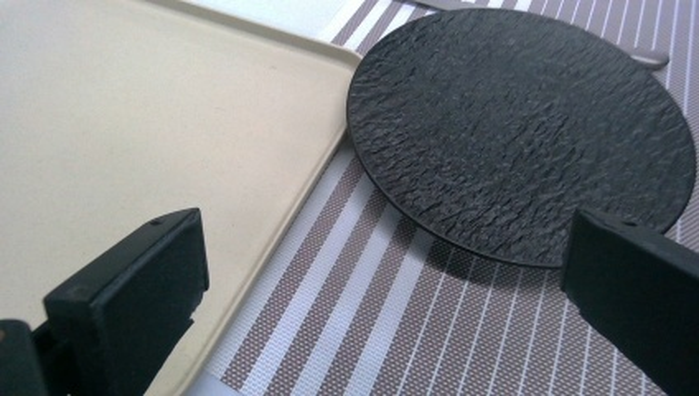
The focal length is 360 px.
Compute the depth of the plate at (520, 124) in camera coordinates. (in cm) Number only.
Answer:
23.9
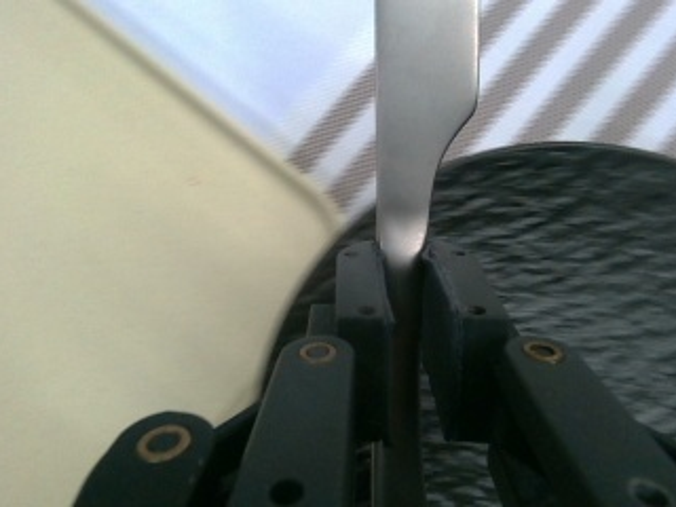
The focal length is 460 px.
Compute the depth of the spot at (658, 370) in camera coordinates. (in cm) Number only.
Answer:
15.0
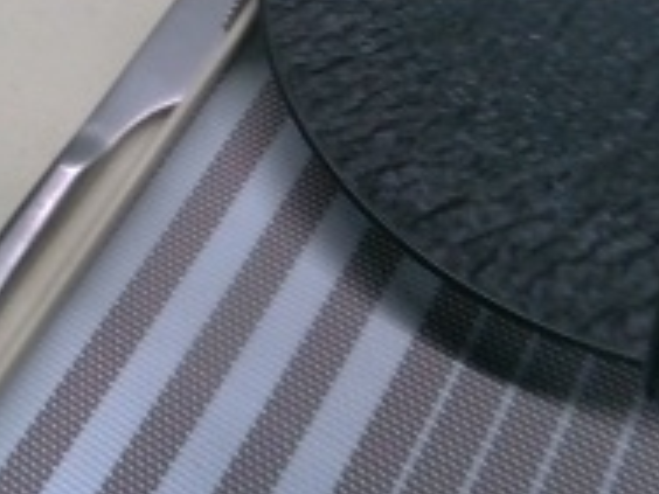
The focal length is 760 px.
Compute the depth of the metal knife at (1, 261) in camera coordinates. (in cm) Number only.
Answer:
19.1
